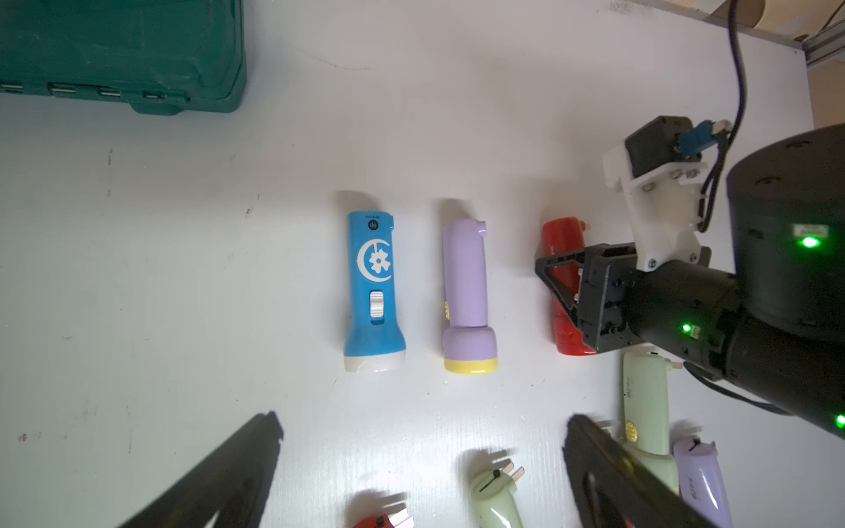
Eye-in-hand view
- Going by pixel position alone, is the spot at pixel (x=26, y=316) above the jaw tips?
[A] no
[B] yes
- [B] yes
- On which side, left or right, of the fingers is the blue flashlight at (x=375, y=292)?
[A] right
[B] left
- [B] left
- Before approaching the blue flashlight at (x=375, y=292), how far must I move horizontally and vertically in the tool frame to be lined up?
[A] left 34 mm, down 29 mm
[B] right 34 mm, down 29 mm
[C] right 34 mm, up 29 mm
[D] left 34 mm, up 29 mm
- [A] left 34 mm, down 29 mm
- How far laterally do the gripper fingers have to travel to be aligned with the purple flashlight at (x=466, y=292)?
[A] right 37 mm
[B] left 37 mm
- [A] right 37 mm
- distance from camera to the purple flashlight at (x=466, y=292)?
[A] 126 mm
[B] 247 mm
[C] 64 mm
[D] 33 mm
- [B] 247 mm
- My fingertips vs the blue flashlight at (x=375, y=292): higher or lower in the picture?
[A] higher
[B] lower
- [B] lower
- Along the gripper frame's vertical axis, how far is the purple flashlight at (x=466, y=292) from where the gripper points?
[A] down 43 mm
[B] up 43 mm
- [A] down 43 mm
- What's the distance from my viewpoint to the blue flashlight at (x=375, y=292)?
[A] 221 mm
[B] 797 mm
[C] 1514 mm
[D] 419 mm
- [A] 221 mm
